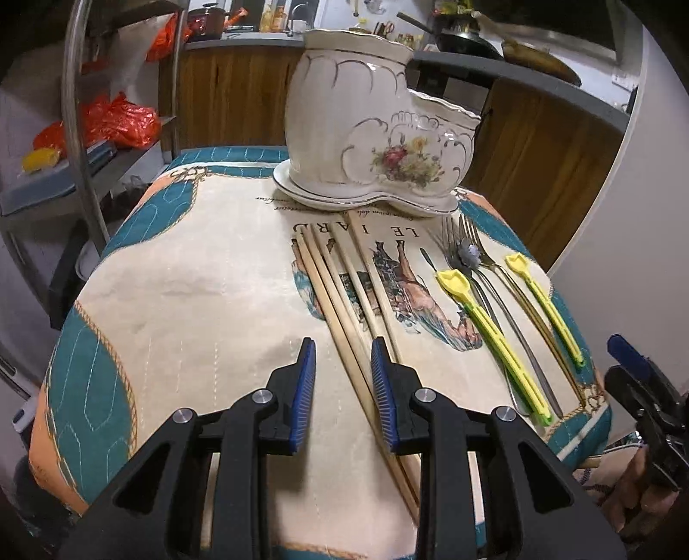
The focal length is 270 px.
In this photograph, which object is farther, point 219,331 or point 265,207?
point 265,207

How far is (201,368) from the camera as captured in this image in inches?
4.31

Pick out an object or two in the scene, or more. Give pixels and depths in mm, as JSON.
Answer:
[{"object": "wooden chopsticks", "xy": [345, 302], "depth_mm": 158}]

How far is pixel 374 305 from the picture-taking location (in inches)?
6.29

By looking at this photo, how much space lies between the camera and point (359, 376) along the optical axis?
125 millimetres

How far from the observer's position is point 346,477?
89 millimetres

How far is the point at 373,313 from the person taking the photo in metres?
0.155

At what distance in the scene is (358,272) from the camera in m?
0.177

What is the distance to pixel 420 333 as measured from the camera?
0.493 feet

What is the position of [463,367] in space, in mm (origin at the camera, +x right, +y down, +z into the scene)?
(71, 50, 138)

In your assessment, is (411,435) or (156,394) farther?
(156,394)

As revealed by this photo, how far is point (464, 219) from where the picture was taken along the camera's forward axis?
10.86 inches

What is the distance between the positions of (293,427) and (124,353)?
10.4cm

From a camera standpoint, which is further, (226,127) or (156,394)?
(226,127)

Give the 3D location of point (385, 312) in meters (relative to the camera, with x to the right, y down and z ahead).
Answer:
(0.026, 0.017, 0.153)

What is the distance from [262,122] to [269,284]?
1.555 m

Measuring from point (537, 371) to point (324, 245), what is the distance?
0.184 m

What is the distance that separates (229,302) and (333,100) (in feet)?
0.465
